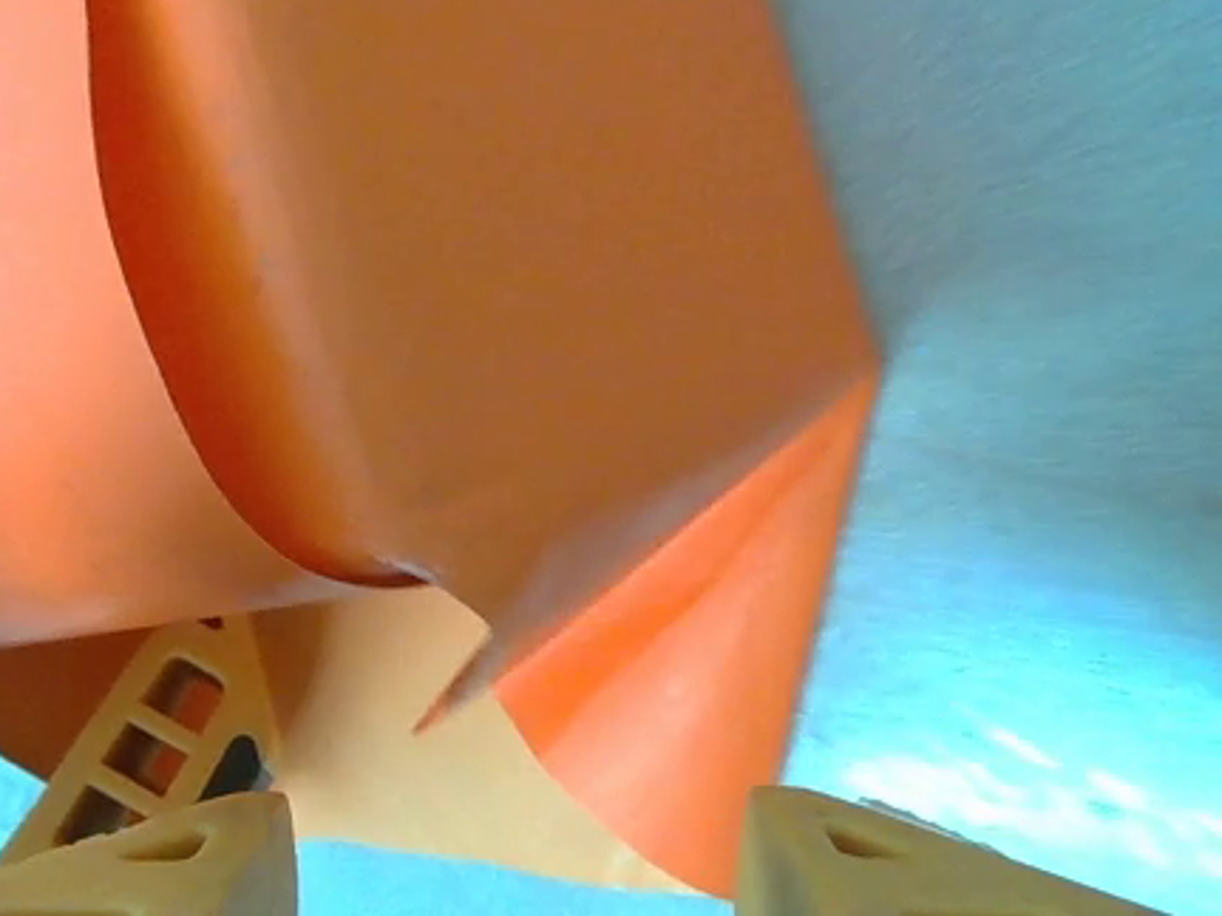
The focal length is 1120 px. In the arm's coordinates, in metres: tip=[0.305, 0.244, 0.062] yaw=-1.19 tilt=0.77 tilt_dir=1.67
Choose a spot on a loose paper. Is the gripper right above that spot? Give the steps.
Loose paper: pixel (704, 645)
Where the gripper would land: (830, 639)
Gap right in the image ~ -0.014 m
Gap up in the image ~ -0.003 m
Image right, in the arm's axes = (cos(yaw), sin(yaw)) = (cos(-1.19), sin(-1.19)) = (0.372, -0.928)
Image up, in the arm's axes = (-sin(yaw), cos(yaw)) = (0.928, 0.372)
Move = gap right * image right + gap up * image up = -0.014 * (0.372, -0.928) + (-0.003) * (0.928, 0.372) = (-0.008, 0.012) m
New position = tip + move = (0.305, 0.244) + (-0.008, 0.012) = (0.297, 0.256) m
Length of the move = sqrt((-0.008)**2 + 0.012**2) = 0.014 m
Lined up (within 0.02 m)? 0.014 < 0.02, so yes
